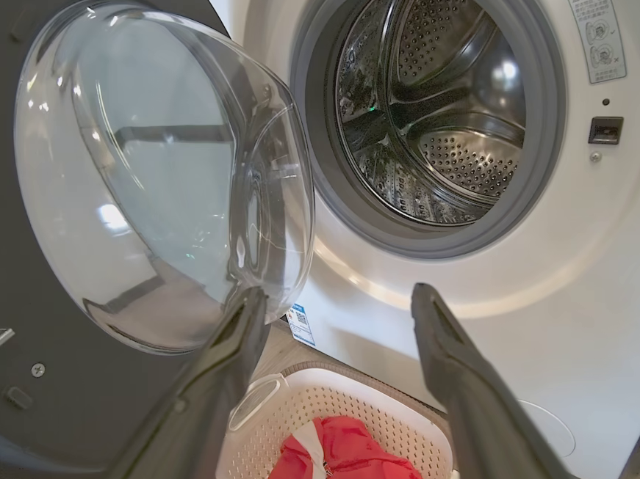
How far into the scene is pixel (31,98), counting from the camera?
(A) 41.0 cm
(B) 20.4 cm
=> (B)
i need the depth for pixel (336,474)
(A) 48.3 cm
(B) 83.6 cm
(C) 16.1 cm
(D) 27.9 cm
=> (A)
Depth to pixel (410,39), please.
(A) 140.3 cm
(B) 65.1 cm
(C) 652.0 cm
(D) 302.4 cm
=> (B)
What depth does the camera see pixel (346,174) at?
(A) 35.7 cm
(B) 56.9 cm
=> (B)
Could you estimate how far pixel (1,295) is from the camera?
(A) 18.8 cm
(B) 37.8 cm
=> (A)
